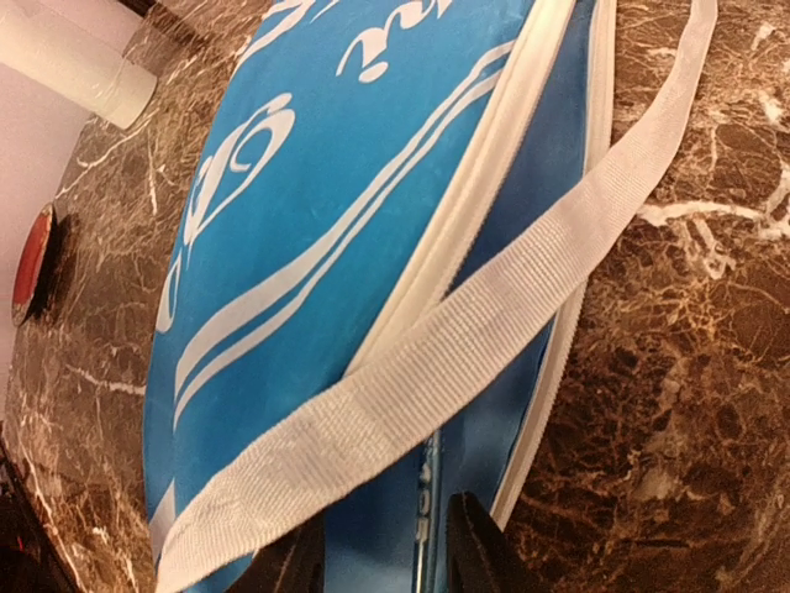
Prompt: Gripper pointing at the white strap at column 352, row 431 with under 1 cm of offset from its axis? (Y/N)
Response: N.

